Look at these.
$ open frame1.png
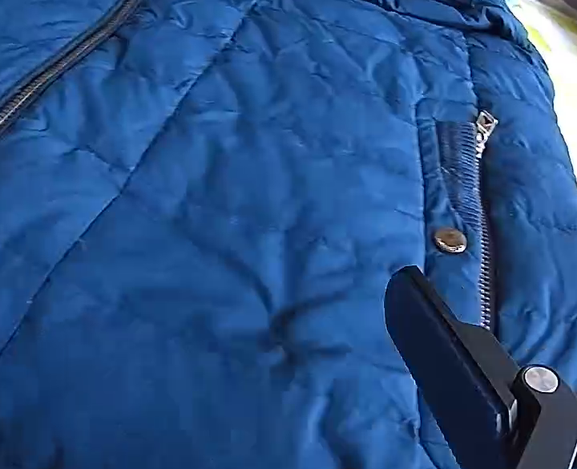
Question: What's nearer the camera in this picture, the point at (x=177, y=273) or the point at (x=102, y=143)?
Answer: the point at (x=177, y=273)

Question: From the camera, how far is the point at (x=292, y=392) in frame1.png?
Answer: 12.6 centimeters

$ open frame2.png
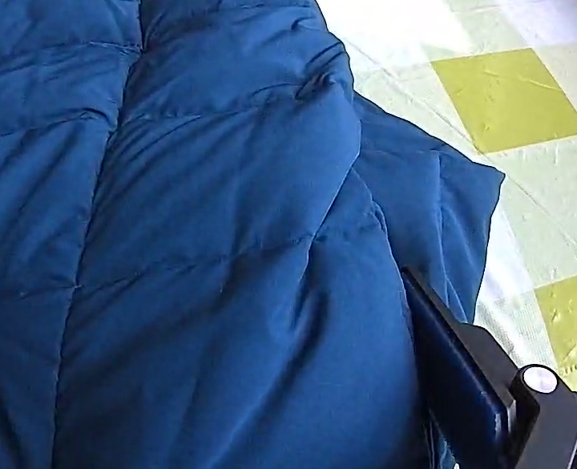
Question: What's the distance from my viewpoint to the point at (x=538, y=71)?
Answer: 19.8 centimeters

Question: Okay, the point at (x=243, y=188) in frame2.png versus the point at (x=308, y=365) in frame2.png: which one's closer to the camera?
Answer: the point at (x=308, y=365) in frame2.png

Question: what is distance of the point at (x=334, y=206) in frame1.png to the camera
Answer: 17.1 centimeters

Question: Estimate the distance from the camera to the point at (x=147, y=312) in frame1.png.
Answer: 12.9 centimeters

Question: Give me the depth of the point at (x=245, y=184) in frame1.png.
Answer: 16.5 centimeters

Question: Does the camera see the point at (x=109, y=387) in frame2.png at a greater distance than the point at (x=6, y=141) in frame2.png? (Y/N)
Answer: N

